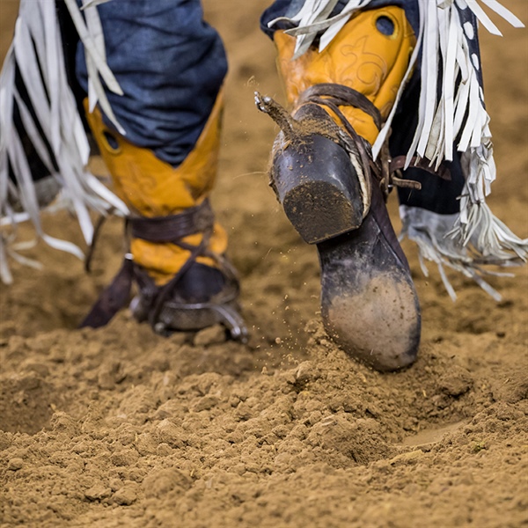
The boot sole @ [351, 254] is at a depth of 128 centimeters.
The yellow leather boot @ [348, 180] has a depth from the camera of 123 centimeters.
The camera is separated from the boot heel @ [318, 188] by 121 centimeters.
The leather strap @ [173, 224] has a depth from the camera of 158 centimeters.
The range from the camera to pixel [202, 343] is 156 centimeters.
